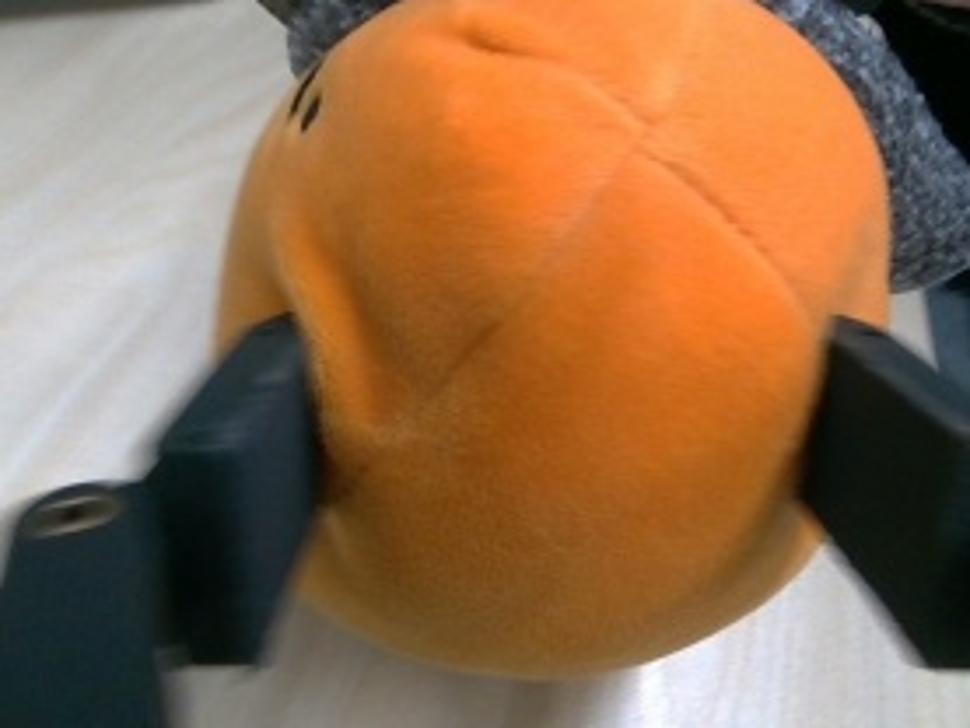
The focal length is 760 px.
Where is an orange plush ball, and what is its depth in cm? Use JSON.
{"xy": [558, 232], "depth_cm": 7.6}
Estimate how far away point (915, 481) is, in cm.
7.4
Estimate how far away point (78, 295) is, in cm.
20.3
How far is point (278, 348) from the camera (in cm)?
8.4
